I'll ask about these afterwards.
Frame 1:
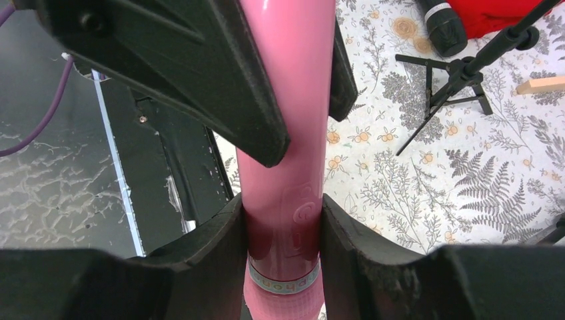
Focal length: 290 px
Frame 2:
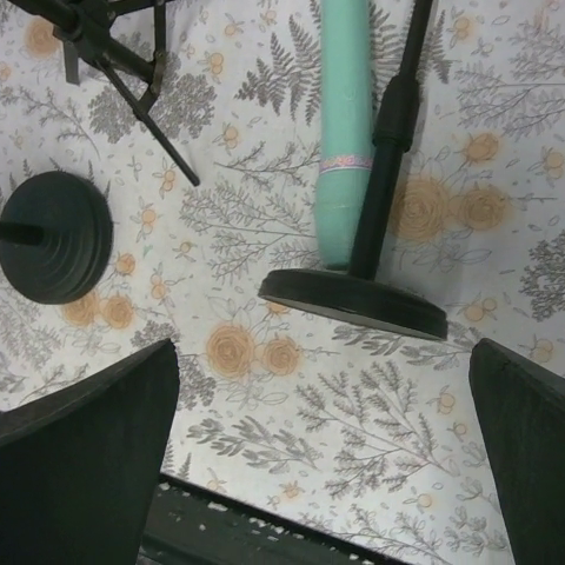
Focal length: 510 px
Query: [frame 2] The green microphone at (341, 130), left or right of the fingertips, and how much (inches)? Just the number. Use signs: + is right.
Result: +0.4
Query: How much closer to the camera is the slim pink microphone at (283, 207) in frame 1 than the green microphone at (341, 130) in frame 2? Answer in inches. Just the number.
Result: 8.5
